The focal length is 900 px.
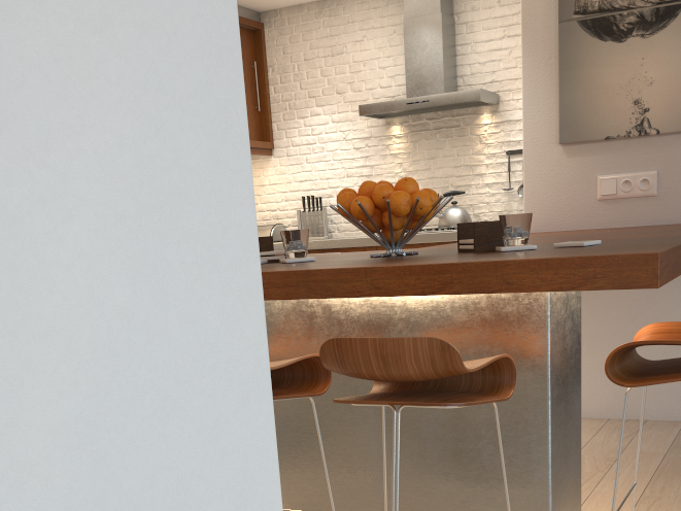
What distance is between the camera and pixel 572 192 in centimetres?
446

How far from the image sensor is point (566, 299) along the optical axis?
8.42ft

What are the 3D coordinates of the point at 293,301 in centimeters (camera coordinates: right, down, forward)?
(-14, 14, 276)

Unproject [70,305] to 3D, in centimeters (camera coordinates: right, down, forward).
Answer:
(-19, 3, 64)

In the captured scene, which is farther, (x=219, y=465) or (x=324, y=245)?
(x=324, y=245)

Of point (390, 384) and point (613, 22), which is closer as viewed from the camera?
point (390, 384)

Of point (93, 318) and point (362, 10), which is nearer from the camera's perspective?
point (93, 318)

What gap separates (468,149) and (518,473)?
208 inches

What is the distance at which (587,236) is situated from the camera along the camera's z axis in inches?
131

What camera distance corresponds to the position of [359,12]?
7916mm

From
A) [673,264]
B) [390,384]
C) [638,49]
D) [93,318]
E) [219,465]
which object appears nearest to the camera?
[93,318]

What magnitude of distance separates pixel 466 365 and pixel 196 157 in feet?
4.92

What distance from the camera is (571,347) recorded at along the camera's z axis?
2626 mm

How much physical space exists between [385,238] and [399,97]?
17.0 ft

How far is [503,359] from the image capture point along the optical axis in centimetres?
227

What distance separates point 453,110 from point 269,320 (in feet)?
16.7

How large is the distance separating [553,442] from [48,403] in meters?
2.04

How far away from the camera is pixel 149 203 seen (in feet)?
2.38

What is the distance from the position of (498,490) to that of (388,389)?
0.45 metres

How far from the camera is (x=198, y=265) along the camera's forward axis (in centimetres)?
77

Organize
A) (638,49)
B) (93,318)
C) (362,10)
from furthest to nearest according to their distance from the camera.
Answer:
1. (362,10)
2. (638,49)
3. (93,318)

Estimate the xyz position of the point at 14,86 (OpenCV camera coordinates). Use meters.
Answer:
(-0.21, -0.10, 0.62)

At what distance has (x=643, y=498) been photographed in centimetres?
311
